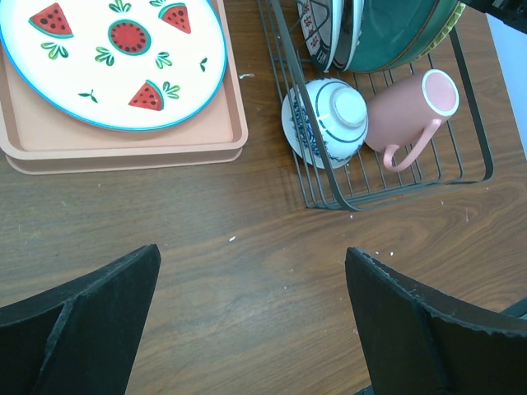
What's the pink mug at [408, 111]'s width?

0.080 m

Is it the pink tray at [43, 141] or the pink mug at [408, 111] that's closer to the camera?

The pink tray

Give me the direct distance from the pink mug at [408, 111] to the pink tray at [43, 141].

0.379 m

